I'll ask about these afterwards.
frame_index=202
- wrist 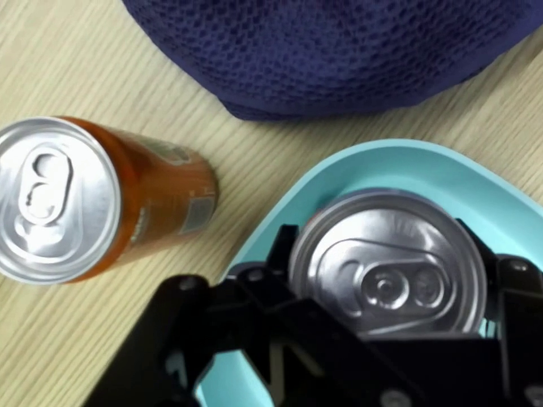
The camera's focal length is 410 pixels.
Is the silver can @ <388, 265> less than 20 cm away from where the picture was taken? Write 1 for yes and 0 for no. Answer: 1
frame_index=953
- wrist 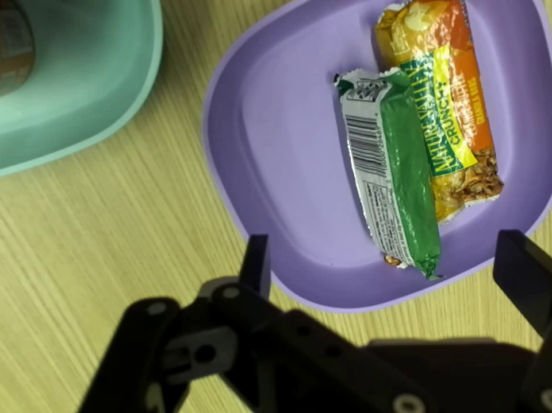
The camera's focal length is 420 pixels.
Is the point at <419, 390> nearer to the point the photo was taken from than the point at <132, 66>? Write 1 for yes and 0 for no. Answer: 1
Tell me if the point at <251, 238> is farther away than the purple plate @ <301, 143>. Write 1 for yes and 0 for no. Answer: 0
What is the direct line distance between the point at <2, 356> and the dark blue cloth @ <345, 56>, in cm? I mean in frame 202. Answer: 26.6 cm
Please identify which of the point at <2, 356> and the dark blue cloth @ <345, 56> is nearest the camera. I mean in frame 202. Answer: the dark blue cloth @ <345, 56>
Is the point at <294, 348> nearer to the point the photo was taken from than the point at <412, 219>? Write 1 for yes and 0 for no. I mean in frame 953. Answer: 1
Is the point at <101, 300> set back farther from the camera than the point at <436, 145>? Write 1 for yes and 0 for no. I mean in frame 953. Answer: 1
